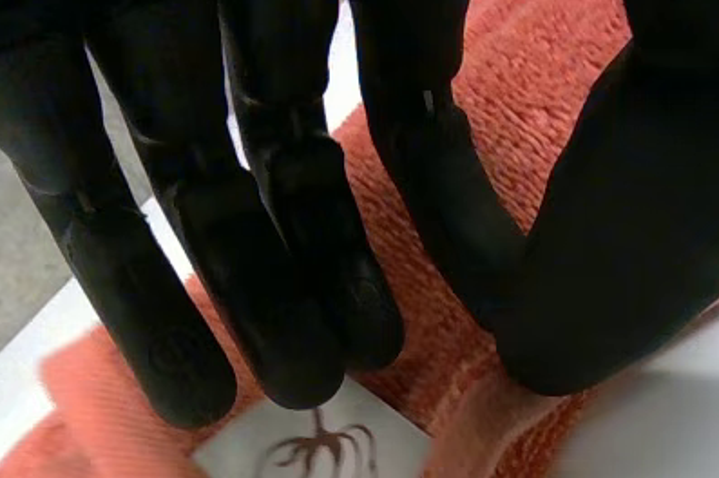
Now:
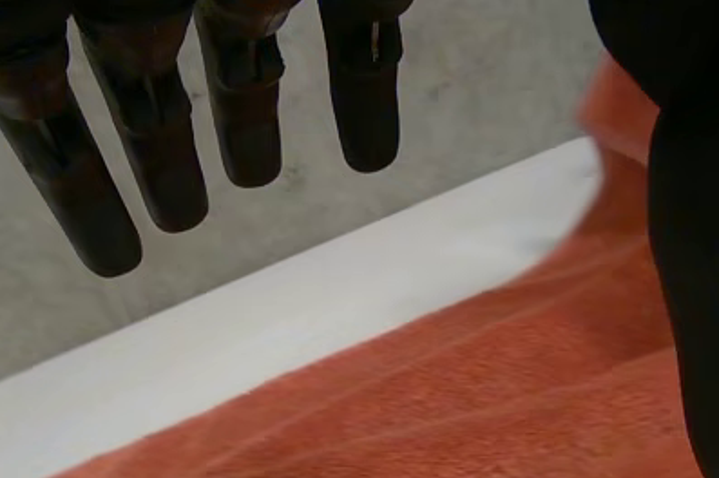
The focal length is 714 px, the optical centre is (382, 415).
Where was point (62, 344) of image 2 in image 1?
hidden
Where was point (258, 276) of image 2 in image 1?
hidden
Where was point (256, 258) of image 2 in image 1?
hidden
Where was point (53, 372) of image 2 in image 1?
hidden
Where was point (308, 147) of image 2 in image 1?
out of view
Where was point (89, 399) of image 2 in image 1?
hidden
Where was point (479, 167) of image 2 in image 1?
out of view
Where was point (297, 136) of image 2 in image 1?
out of view
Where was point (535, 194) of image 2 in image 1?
out of view
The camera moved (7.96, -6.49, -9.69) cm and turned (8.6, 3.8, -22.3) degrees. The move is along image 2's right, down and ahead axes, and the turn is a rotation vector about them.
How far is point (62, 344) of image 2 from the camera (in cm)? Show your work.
Match in image 1: hidden, so can't triangulate
Depth ≈ 62.1 cm
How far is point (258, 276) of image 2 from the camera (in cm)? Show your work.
Match in image 1: hidden, so can't triangulate
Depth ≈ 68.7 cm
